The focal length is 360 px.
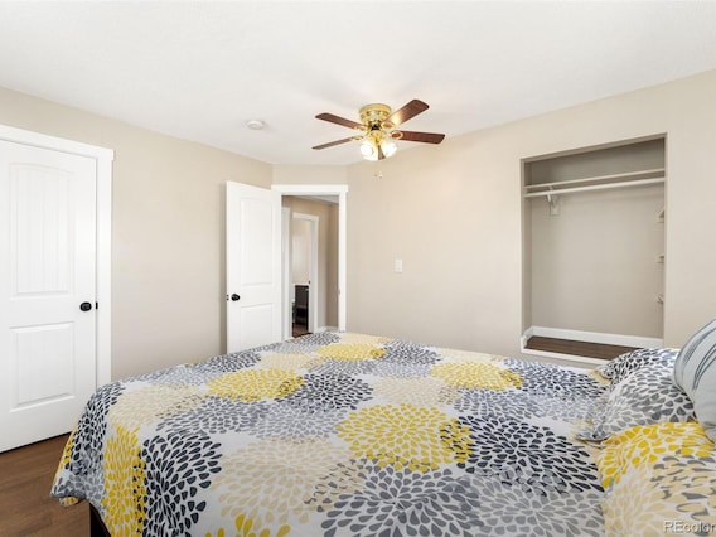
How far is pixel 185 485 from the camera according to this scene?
0.92 meters

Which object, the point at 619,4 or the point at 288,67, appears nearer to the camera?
the point at 619,4

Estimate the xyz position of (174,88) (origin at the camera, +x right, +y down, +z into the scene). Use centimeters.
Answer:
(-122, -119, 231)

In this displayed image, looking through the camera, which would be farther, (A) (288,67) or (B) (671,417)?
(A) (288,67)

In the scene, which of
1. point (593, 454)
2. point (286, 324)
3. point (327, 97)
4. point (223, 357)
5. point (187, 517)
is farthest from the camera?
point (286, 324)

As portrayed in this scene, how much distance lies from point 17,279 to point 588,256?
4850 mm

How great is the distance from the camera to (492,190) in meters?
3.12

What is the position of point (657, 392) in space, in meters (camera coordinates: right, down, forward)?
(0.88, 0.37, 1.10)

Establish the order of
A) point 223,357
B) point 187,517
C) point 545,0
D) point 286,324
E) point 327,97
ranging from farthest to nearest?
1. point 286,324
2. point 327,97
3. point 223,357
4. point 545,0
5. point 187,517

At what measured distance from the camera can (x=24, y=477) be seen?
6.56 ft

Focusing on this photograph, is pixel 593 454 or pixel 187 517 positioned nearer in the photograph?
pixel 187 517

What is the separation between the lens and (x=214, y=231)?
3513 mm

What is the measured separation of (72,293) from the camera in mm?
2552

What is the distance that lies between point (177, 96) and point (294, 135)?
39.9 inches

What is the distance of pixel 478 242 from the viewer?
10.5 ft

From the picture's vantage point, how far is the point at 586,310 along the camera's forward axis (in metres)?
3.77

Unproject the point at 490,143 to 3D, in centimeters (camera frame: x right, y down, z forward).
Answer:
(113, -107, 311)

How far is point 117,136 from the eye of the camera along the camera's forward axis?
2.79 metres

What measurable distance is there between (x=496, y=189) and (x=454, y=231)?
496mm

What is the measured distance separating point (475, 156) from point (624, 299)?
204 centimetres

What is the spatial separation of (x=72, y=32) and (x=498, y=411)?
2627mm

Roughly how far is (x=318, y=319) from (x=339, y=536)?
5.31 metres

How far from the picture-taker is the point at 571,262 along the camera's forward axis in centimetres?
384
